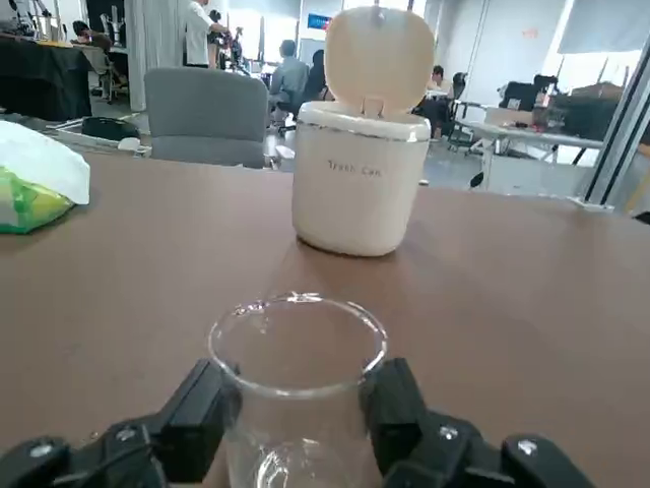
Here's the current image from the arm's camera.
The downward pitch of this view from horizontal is 25 degrees.
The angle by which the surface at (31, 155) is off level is 40 degrees.
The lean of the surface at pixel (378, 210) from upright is 4 degrees.
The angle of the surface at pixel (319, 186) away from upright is 5 degrees.
